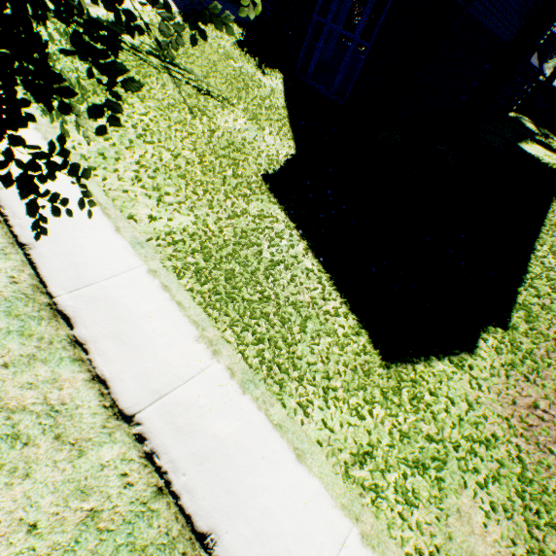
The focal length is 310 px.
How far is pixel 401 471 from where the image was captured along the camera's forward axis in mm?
3907

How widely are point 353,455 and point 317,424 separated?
529 mm

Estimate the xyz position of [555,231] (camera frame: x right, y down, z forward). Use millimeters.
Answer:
(8557, -1446, 9712)

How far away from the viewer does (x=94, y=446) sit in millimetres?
2926

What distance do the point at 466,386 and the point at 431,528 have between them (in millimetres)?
2235

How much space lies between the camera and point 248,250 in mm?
5547

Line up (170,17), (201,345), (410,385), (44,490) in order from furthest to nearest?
(410,385) > (201,345) > (44,490) > (170,17)

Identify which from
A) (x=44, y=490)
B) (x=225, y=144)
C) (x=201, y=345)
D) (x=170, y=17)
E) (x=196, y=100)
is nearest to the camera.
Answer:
(x=170, y=17)

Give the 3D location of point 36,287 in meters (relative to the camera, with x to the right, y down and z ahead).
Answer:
(-2.92, 0.11, 3.71)

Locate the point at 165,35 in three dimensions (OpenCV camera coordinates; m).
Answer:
(-0.57, -1.23, 1.52)

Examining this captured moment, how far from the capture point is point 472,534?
12.2ft

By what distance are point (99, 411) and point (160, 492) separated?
3.19ft

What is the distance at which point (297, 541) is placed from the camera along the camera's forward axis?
9.88ft

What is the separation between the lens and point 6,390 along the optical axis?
9.72ft

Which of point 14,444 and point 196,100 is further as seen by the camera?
point 196,100

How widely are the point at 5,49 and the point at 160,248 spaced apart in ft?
12.9

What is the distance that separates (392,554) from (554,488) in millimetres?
2861

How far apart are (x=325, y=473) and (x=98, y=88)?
9.49 meters

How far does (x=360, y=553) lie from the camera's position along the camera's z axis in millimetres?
3126

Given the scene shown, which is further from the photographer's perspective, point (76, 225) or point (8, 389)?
point (76, 225)

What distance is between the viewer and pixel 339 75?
34.4 ft

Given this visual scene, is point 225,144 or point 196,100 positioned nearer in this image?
point 225,144

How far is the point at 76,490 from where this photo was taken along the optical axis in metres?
2.69
